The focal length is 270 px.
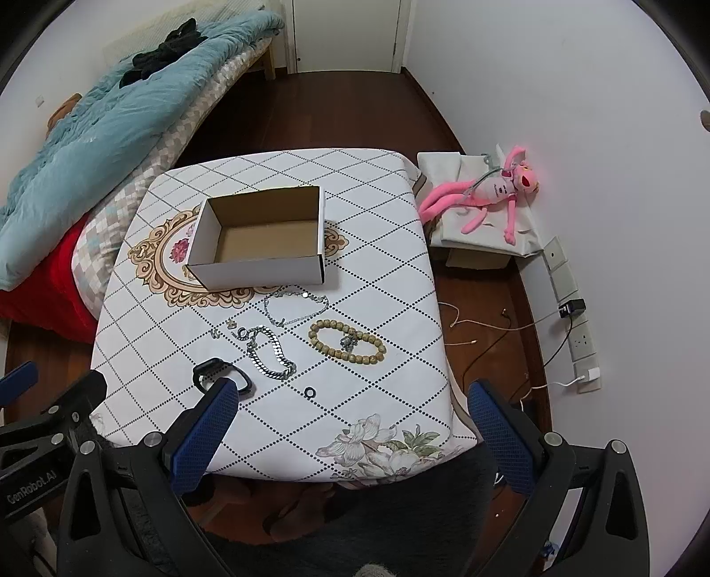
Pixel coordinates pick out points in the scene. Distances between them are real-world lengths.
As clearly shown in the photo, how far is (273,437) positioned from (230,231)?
1.036ft

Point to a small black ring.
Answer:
(310, 392)

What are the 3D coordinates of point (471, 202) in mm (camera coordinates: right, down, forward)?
(383, -319, 784)

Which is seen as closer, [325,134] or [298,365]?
[298,365]

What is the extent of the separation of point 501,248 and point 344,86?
1675 mm

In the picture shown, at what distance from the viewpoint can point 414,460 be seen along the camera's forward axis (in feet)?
0.934

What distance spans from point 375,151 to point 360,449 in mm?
526

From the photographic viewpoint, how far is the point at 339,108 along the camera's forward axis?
4.434 ft

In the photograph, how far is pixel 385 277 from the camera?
1.252 feet

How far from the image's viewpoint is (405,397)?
316mm

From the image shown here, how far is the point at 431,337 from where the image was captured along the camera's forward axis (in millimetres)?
346

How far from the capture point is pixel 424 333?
0.348 meters

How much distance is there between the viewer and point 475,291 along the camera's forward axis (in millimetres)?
871

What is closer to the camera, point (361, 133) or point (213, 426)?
point (213, 426)

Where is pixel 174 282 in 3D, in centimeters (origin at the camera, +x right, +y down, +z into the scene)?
(-28.2, -3.1, 36.6)

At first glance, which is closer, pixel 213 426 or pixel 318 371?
pixel 213 426

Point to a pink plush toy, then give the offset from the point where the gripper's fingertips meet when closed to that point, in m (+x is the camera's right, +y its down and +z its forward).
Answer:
[486, 195], offset (0.419, -0.371, 0.618)

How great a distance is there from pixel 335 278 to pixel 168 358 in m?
0.270

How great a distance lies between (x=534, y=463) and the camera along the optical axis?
2.17 inches
